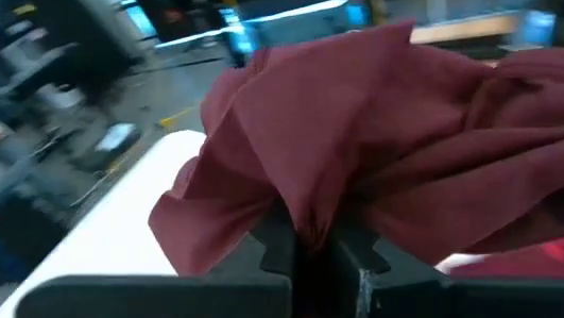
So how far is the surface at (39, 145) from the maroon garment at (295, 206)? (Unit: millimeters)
3618 mm
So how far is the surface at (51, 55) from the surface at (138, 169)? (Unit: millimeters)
3237 mm
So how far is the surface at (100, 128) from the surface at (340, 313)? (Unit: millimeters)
3716 mm
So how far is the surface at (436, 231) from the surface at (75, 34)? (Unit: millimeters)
3537 mm
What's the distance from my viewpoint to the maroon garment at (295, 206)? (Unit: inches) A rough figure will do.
3 in
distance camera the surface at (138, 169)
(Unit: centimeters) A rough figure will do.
41 cm
